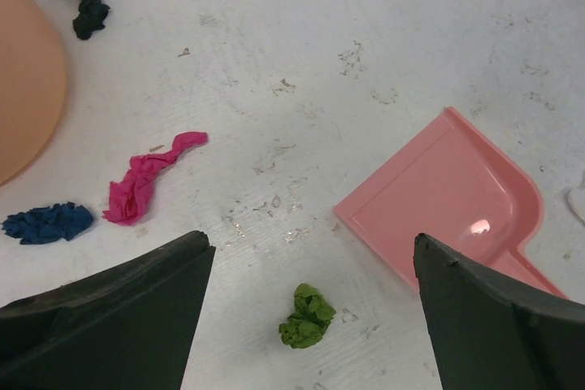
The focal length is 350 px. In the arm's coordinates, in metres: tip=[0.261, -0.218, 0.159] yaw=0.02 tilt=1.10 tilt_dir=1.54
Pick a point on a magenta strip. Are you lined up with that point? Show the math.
Magenta strip: pixel (146, 179)
Spot straight below the gripper: (299, 257)
Offset right in the image ~ -0.124 m
Offset up in the image ~ 0.059 m
Image right, in the arm's axes = (cos(yaw), sin(yaw)) = (cos(0.02), sin(0.02)) = (1.000, 0.020)
Image up, in the arm's axes = (-sin(yaw), cos(yaw)) = (-0.020, 1.000)
Move = offset right * image right + offset up * image up = -0.124 * (1.000, 0.020) + 0.059 * (-0.020, 1.000) = (-0.125, 0.057) m
Goal = tip + move = (0.261, -0.218) + (-0.125, 0.057) = (0.136, -0.161) m
Distance to move = sqrt((-0.125)**2 + 0.057**2) = 0.137 m
Lined up (within 0.02 m)? 0.137 >= 0.02, so no
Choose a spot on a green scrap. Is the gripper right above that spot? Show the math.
Green scrap: pixel (307, 317)
Spot straight below the gripper: (299, 257)
Offset right in the image ~ 0.007 m
Offset up in the image ~ -0.046 m
Image right, in the arm's axes = (cos(yaw), sin(yaw)) = (cos(0.02), sin(0.02)) = (1.000, 0.020)
Image up, in the arm's axes = (-sin(yaw), cos(yaw)) = (-0.020, 1.000)
Move = offset right * image right + offset up * image up = 0.007 * (1.000, 0.020) + (-0.046) * (-0.020, 1.000) = (0.008, -0.046) m
Goal = tip + move = (0.261, -0.218) + (0.008, -0.046) = (0.269, -0.264) m
Distance to move = sqrt(0.008**2 + (-0.046)**2) = 0.047 m
Lined up (within 0.02 m)? 0.047 >= 0.02, so no
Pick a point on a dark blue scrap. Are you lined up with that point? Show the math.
Dark blue scrap: pixel (49, 223)
Spot straight below the gripper: (299, 257)
Offset right in the image ~ -0.196 m
Offset up in the image ~ 0.023 m
Image right, in the arm's axes = (cos(yaw), sin(yaw)) = (cos(0.02), sin(0.02)) = (1.000, 0.020)
Image up, in the arm's axes = (-sin(yaw), cos(yaw)) = (-0.020, 1.000)
Move = offset right * image right + offset up * image up = -0.196 * (1.000, 0.020) + 0.023 * (-0.020, 1.000) = (-0.196, 0.019) m
Goal = tip + move = (0.261, -0.218) + (-0.196, 0.019) = (0.065, -0.199) m
Distance to move = sqrt((-0.196)**2 + 0.019**2) = 0.197 m
Lined up (within 0.02 m)? 0.197 >= 0.02, so no
